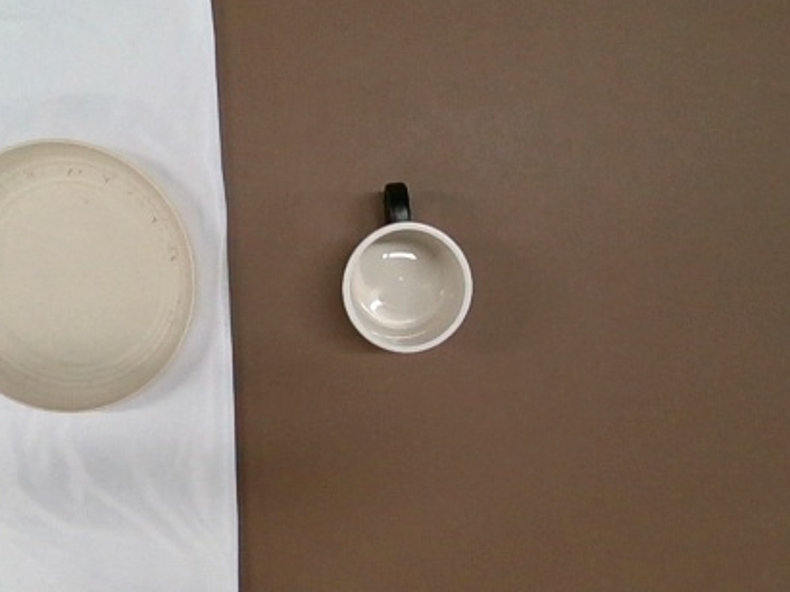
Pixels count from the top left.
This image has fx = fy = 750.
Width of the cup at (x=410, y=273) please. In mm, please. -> 102 millimetres
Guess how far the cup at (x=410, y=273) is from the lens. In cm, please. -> 62.2 centimetres
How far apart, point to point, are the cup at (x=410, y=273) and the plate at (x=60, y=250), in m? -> 0.295 metres
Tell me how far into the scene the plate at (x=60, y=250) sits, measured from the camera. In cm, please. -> 62.8 centimetres
